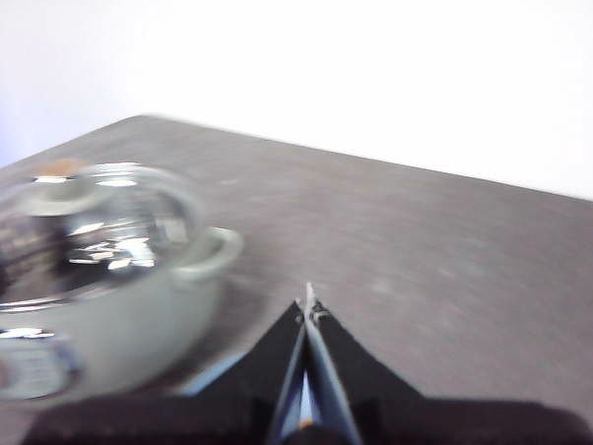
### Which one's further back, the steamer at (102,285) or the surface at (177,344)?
surface at (177,344)

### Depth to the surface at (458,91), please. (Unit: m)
0.711

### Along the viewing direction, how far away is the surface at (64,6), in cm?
103.0

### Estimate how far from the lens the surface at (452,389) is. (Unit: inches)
16.0

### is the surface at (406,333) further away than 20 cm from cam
Yes

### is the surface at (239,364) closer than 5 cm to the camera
No

